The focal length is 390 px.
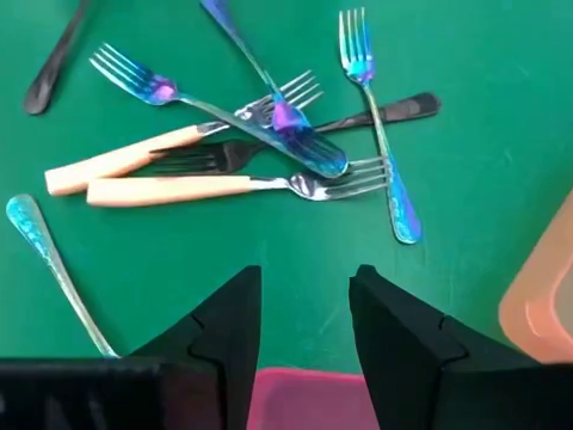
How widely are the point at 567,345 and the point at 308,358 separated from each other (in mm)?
128

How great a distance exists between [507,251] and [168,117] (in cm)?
25.2

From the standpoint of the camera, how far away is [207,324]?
69 mm

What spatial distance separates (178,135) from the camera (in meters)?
0.27

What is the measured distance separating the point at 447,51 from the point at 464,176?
0.10 metres

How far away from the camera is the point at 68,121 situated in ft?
0.95

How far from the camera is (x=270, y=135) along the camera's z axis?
0.886 feet

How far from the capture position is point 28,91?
0.973 ft

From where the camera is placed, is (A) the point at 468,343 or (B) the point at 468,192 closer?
(A) the point at 468,343

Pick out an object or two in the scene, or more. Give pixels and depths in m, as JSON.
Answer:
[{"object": "mat", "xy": [240, 251], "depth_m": 0.254}, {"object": "black fork", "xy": [383, 114], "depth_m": 0.285}]

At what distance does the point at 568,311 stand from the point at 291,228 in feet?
0.57

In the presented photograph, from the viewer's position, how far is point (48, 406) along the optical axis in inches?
1.34

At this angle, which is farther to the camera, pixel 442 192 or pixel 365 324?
pixel 442 192

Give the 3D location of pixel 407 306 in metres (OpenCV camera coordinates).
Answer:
(0.025, 0.019, 0.080)

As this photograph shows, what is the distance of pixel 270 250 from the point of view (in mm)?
254

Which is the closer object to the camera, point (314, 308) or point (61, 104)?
point (314, 308)

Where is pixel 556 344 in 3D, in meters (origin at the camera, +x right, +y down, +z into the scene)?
(0.124, 0.060, 0.182)

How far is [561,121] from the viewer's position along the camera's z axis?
0.925 feet
